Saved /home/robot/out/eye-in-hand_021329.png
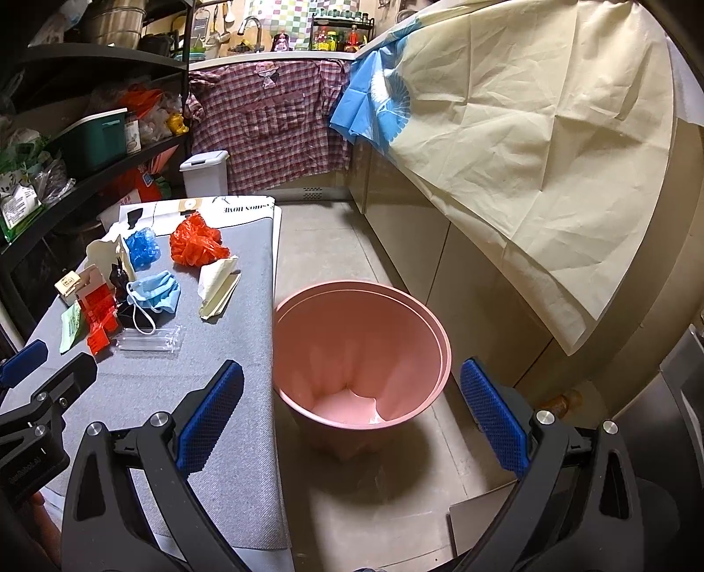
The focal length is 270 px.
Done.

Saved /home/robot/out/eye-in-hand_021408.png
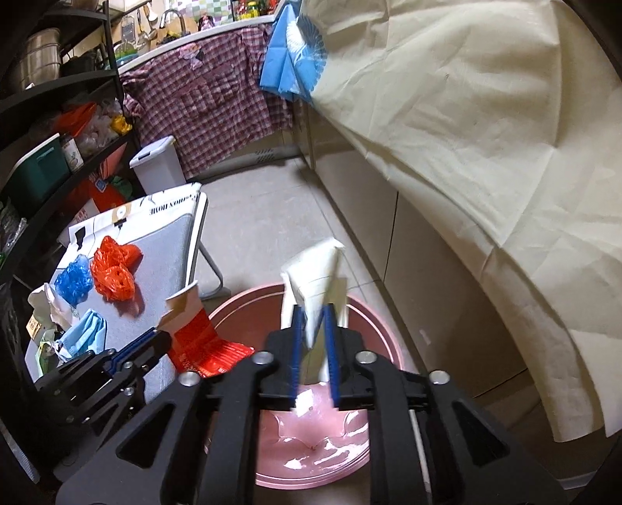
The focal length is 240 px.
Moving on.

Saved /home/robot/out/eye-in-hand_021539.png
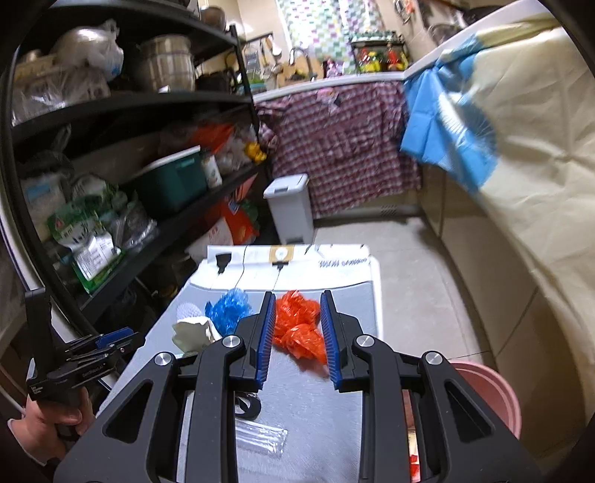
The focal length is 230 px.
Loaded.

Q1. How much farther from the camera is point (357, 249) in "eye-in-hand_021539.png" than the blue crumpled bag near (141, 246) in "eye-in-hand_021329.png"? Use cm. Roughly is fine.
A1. 15 cm

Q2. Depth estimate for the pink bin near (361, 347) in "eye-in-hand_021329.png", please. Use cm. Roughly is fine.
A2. about 49 cm

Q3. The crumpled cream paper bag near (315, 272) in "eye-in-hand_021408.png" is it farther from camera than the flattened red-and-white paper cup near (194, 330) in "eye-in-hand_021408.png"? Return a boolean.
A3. false

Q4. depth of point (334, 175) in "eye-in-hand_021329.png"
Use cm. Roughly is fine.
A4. about 133 cm

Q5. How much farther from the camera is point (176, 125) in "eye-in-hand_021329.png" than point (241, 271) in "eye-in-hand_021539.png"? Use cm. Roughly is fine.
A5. 34 cm

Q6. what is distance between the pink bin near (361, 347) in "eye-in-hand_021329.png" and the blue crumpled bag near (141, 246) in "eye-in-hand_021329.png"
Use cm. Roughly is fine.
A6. about 44 cm

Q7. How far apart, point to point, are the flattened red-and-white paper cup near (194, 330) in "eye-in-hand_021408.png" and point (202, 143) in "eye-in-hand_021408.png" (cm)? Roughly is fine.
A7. about 113 cm

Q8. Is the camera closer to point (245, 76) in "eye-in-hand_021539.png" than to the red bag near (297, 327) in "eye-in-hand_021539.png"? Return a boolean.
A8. false

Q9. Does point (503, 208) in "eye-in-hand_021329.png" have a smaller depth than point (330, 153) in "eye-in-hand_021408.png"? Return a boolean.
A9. true

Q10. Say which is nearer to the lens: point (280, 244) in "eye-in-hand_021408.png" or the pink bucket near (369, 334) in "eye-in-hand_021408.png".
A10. the pink bucket near (369, 334) in "eye-in-hand_021408.png"

